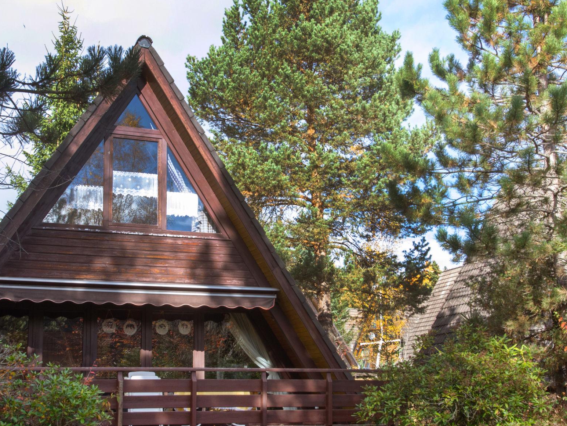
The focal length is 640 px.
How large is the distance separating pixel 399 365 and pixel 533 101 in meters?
5.62

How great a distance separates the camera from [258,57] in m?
20.5

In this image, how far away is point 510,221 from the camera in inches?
478

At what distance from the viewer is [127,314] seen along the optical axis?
1038 centimetres

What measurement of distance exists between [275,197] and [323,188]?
170 cm

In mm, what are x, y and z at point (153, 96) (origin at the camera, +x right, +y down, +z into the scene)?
(-2230, -1994, 10963)

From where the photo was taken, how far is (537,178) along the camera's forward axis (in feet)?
37.2

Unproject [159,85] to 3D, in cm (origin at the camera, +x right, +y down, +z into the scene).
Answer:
(-208, -212, 1067)

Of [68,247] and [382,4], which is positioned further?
[382,4]

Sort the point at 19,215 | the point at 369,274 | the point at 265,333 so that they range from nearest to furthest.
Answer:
the point at 19,215 < the point at 265,333 < the point at 369,274

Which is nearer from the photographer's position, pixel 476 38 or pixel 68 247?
pixel 68 247

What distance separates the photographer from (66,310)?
10.0 m

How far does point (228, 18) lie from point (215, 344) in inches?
550

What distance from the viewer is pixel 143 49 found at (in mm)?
10457

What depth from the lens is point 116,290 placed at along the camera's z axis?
9484mm

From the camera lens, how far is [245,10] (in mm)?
21689

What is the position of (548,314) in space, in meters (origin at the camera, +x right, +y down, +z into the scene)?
(4.68, 1.79, 11.53)

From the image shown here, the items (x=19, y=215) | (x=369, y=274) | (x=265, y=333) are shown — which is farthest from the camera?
(x=369, y=274)

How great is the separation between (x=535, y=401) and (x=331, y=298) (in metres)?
15.0

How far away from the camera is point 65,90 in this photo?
21.9 ft

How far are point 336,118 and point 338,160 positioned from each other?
1384mm

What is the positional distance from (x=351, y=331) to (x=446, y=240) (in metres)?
24.8
